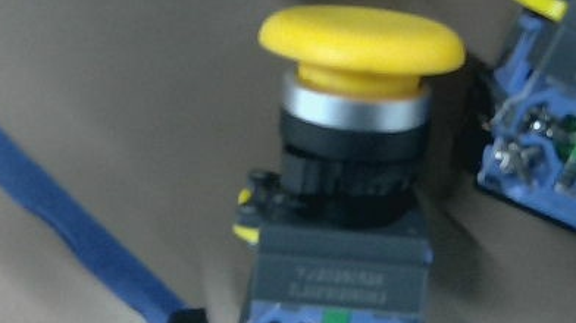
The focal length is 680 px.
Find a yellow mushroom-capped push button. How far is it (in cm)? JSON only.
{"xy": [351, 50], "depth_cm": 11.5}
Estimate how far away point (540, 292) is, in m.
0.160
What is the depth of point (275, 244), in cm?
12.7
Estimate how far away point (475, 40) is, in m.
0.150
